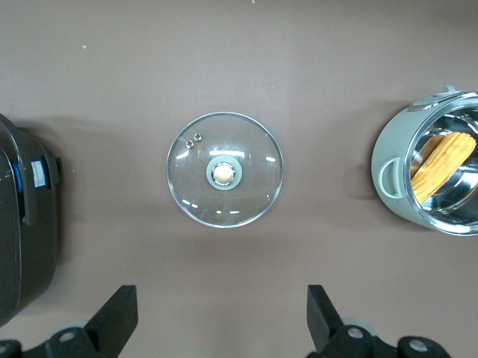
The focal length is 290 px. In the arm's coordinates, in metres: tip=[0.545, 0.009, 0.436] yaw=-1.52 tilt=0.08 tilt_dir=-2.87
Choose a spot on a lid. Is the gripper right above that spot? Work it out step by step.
Lid: pixel (225, 171)
Where the gripper would land: (232, 178)
Gap right in the picture ~ -0.013 m
Gap up in the picture ~ 0.017 m
Picture right, in the arm's axes = (cos(yaw), sin(yaw)) = (cos(-1.52), sin(-1.52)) = (0.051, -0.999)
Picture up, in the arm's axes = (-sin(yaw), cos(yaw)) = (0.999, 0.051)
Move = gap right * picture right + gap up * picture up = -0.013 * (0.051, -0.999) + 0.017 * (0.999, 0.051) = (0.016, 0.014) m
New position = tip + move = (0.545, 0.009) + (0.016, 0.014) = (0.561, 0.023) m
Length of the move = sqrt(0.016**2 + 0.014**2) = 0.021 m
Lined up (within 0.02 m)? 0.021 >= 0.02, so no
